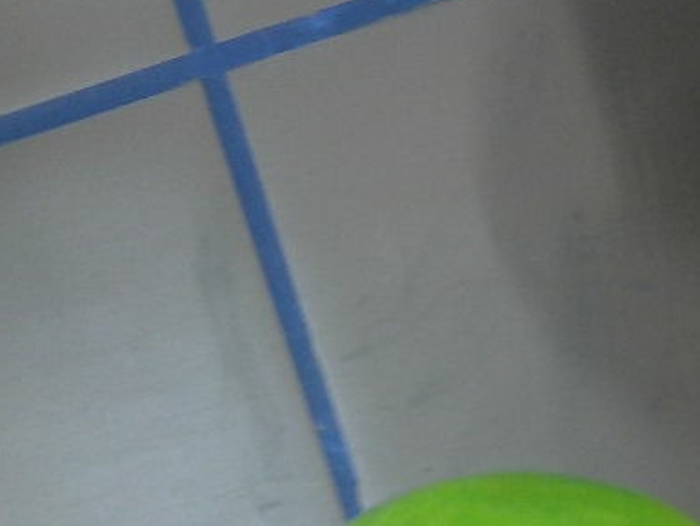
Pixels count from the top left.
the spot at [682, 506] / the spot at [180, 290] distance (centimetres): 21
the spot at [199, 521]–the spot at [650, 494] distance (centimetres): 18
the spot at [448, 101] distance to camera (centimetres): 30
est. distance the spot at [448, 101] to the spot at [15, 22] (centimetres): 15
